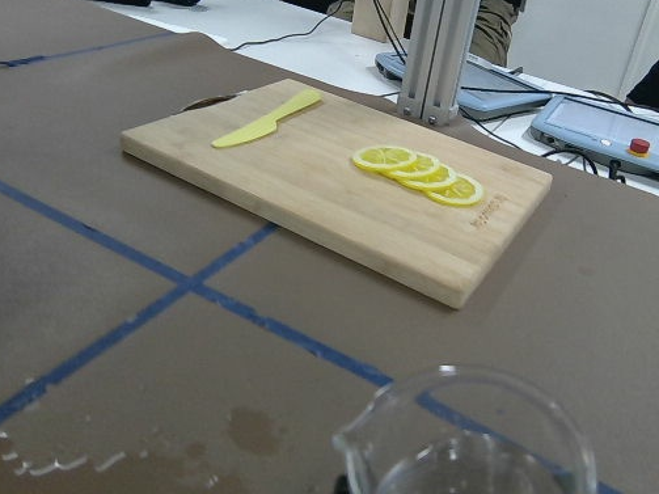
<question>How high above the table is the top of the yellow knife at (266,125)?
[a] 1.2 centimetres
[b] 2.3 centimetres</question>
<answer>b</answer>
